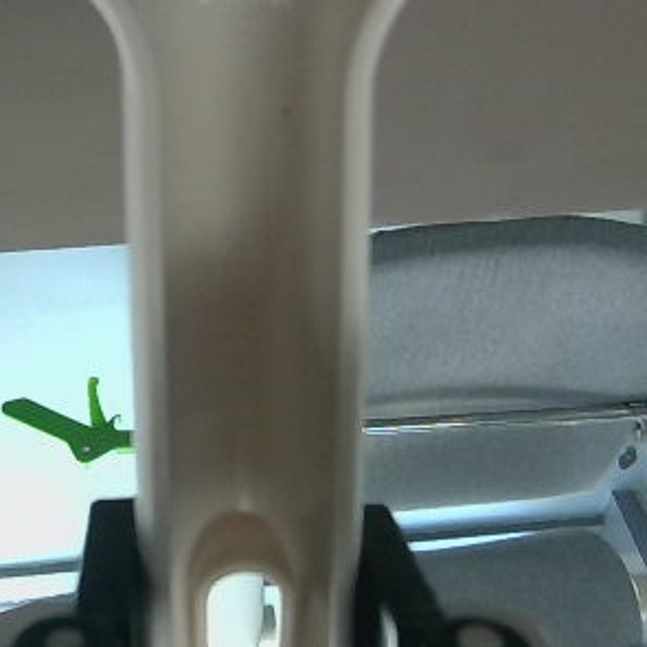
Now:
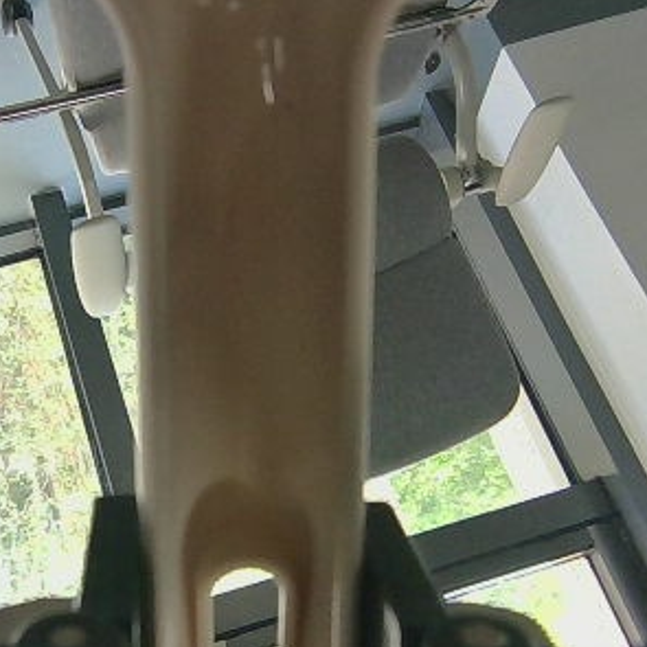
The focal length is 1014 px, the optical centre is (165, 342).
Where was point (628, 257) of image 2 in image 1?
out of view
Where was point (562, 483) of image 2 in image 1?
out of view
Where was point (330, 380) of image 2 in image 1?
moved
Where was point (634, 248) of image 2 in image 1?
out of view
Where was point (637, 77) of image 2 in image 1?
out of view
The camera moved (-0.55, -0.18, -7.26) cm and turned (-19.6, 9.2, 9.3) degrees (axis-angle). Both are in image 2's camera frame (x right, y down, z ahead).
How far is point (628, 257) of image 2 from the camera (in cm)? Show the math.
Same point in image 1: out of view, so can't triangulate
Depth by eye ~ 163.8 cm
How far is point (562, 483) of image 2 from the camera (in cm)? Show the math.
Same point in image 1: out of view, so can't triangulate
Depth by eye ~ 203.8 cm
